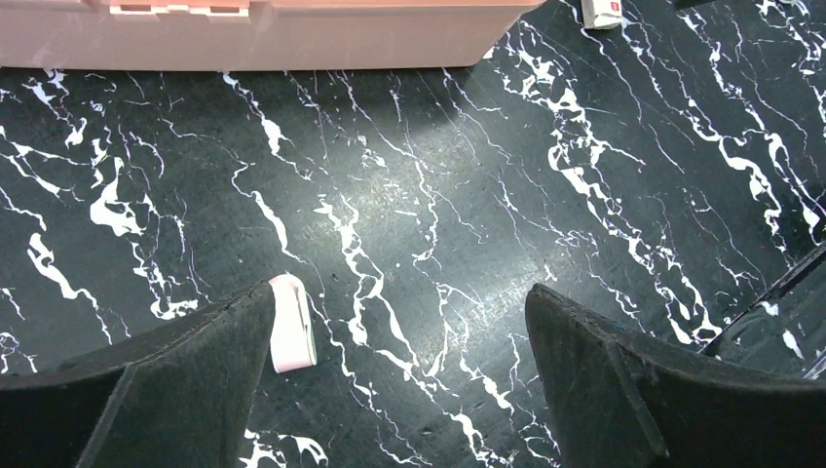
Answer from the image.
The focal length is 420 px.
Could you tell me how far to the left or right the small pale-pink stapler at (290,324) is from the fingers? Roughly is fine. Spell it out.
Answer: left by seventy-two millimetres
